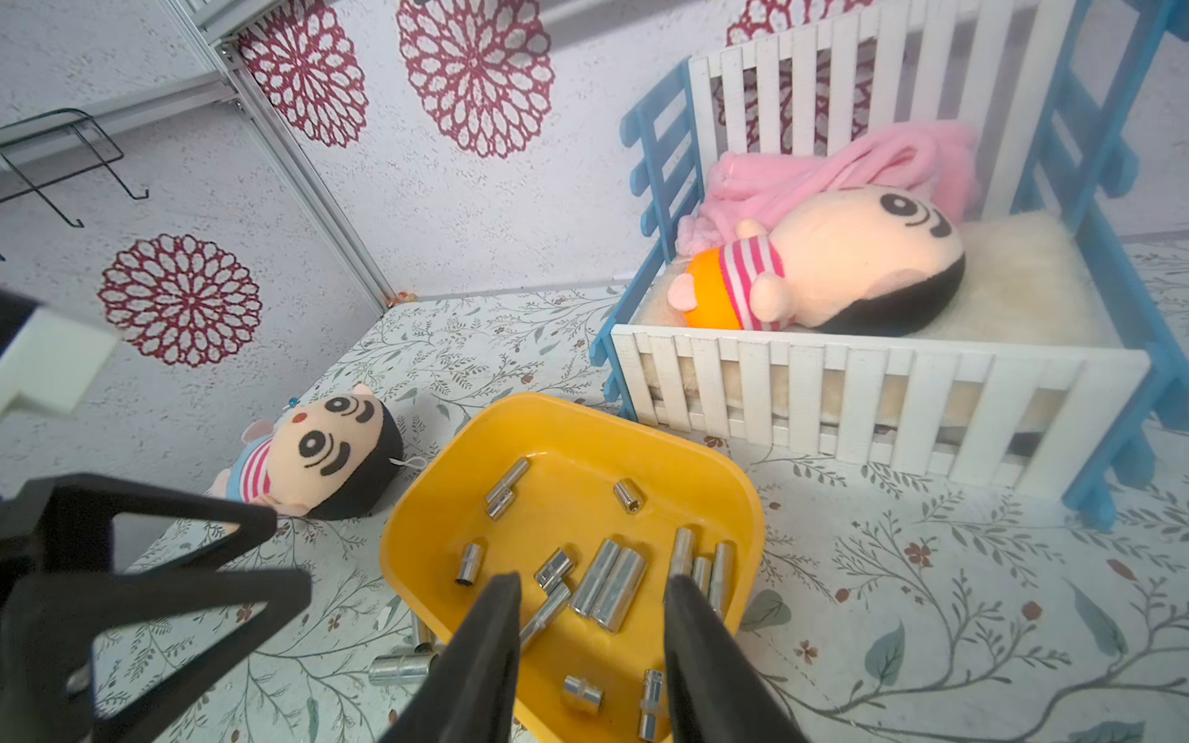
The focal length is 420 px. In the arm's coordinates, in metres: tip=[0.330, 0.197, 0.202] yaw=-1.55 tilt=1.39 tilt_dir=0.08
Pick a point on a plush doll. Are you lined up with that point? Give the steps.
Plush doll: pixel (836, 263)
Going straight down, the gripper lands: below the image
Gap right in the image ≈ 0.143 m
Gap up in the image ≈ 0.200 m
Image right, in the arm's axes = (cos(yaw), sin(yaw)) = (cos(-1.55), sin(-1.55)) = (0.021, -1.000)
Image up, in the arm's axes = (-sin(yaw), cos(yaw)) = (1.000, 0.021)
Move = gap right × image right + gap up × image up = 0.143 × (0.021, -1.000) + 0.200 × (1.000, 0.021) = (0.203, -0.139) m
Target = tip + move = (0.330, 0.197) + (0.203, -0.139) = (0.533, 0.058) m
Length of the move = √(0.203² + (-0.139)²) = 0.246 m
Lined up (within 0.02 m)? 0.246 ≥ 0.02, so no
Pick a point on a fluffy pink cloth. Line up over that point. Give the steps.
Fluffy pink cloth: pixel (836, 168)
Going straight down, the gripper lands: below the image
Gap right in the image ≈ 0.196 m
Gap up in the image ≈ 0.319 m
Image right, in the arm's axes = (cos(yaw), sin(yaw)) = (cos(-1.55), sin(-1.55)) = (0.021, -1.000)
Image up, in the arm's axes = (-sin(yaw), cos(yaw)) = (1.000, 0.021)
Move = gap right × image right + gap up × image up = 0.196 × (0.021, -1.000) + 0.319 × (1.000, 0.021) = (0.323, -0.189) m
Target = tip + move = (0.330, 0.197) + (0.323, -0.189) = (0.653, 0.008) m
Length of the move = √(0.323² + (-0.189)²) = 0.374 m
Lined up to begin with (within 0.02 m)? 0.374 ≥ 0.02, so no
